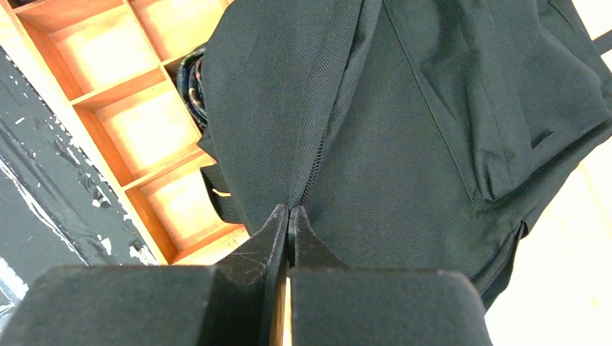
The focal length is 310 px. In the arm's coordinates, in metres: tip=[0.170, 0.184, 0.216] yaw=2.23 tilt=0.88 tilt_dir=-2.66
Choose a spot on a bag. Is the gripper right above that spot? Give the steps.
Bag: pixel (406, 115)
Going straight down, the gripper lands at: (261, 187)
Offset right in the image ~ 0.117 m
Offset up in the image ~ 0.066 m
Image right, in the arm's axes = (cos(yaw), sin(yaw)) = (cos(2.23), sin(2.23)) = (-0.612, 0.790)
Image up, in the arm's axes = (-sin(yaw), cos(yaw)) = (-0.790, -0.612)
Move = offset right * image right + offset up * image up = 0.117 * (-0.612, 0.790) + 0.066 * (-0.790, -0.612) = (-0.124, 0.052) m
New position = tip + move = (0.170, 0.184) + (-0.124, 0.052) = (0.046, 0.236) m
Length of the move = sqrt((-0.124)**2 + 0.052**2) = 0.134 m
Lined up (within 0.02 m)? 0.134 >= 0.02, so no
